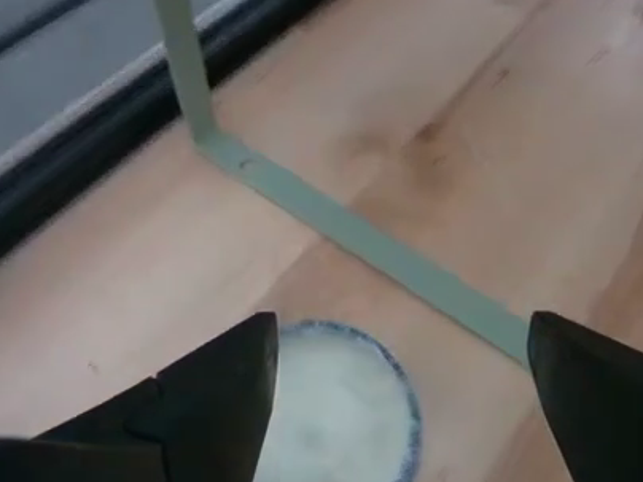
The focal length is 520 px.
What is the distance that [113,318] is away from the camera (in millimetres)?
226

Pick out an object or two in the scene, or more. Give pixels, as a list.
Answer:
- white tealight cup [325,436]

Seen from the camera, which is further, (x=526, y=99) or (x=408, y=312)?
(x=526, y=99)

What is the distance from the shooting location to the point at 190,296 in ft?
0.753

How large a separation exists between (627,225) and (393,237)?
0.115m

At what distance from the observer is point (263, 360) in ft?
0.309

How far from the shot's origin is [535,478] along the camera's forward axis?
18.9cm

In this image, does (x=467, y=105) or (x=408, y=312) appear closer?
(x=408, y=312)

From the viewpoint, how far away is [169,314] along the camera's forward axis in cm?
22.6

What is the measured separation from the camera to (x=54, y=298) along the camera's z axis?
229 mm

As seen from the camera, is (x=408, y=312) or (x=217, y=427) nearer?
(x=217, y=427)

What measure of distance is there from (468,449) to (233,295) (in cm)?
11.7

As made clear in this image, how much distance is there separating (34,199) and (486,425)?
21.5cm

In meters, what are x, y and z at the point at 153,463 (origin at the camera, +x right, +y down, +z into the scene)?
(-0.018, 0.025, 0.058)

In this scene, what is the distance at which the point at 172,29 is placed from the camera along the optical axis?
214mm

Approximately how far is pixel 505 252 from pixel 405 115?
96 mm

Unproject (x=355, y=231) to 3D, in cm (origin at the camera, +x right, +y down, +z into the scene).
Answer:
(1.6, -0.4, 24.0)

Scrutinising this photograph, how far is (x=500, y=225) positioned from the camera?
0.240 metres
